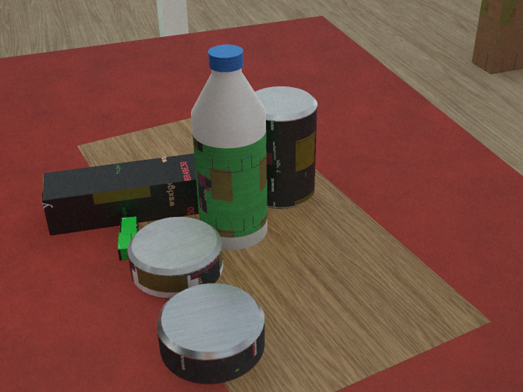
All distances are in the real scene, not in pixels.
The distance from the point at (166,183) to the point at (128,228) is 0.059 meters.
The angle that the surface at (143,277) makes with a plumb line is 0°.
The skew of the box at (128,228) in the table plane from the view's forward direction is 7°.
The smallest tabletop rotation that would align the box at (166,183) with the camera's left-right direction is 13°.
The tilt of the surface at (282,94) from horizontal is 0°.
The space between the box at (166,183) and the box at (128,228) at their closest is 0.007 meters.
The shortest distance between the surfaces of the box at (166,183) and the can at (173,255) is 0.044 meters.
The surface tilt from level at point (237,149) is 89°.
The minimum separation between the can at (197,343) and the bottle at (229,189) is 0.085 meters.
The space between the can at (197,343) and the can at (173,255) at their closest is 0.019 meters.
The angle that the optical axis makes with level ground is 34°.
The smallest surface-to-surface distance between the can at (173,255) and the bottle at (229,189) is 0.006 meters.
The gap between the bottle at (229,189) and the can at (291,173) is 0.013 meters.
